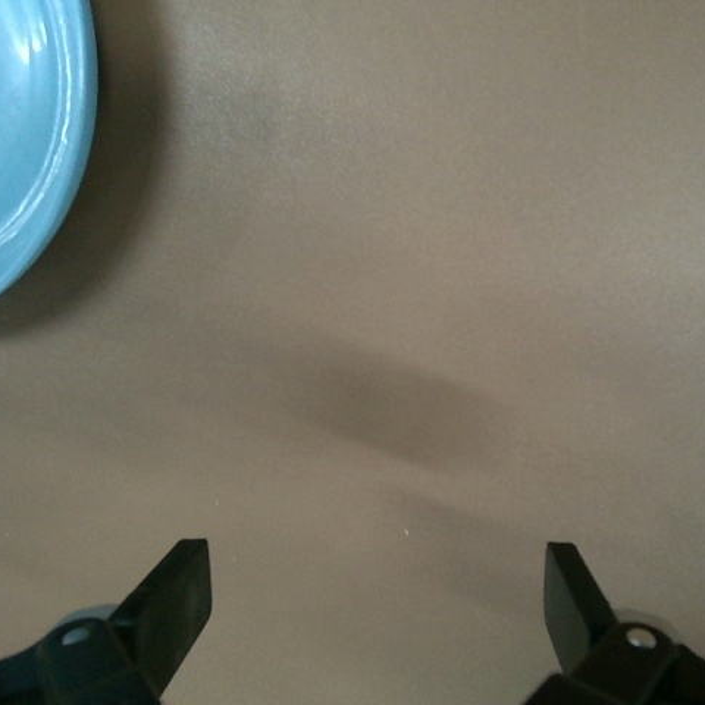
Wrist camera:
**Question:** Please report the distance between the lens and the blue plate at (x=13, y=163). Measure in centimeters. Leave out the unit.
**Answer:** 20

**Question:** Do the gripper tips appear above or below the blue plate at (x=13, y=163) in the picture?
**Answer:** below

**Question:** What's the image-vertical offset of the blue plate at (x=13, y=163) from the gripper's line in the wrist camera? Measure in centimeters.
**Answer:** up: 13

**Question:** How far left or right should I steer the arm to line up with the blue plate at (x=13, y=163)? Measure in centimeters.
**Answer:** left: 13

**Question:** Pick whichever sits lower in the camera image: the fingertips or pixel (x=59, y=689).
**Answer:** pixel (x=59, y=689)

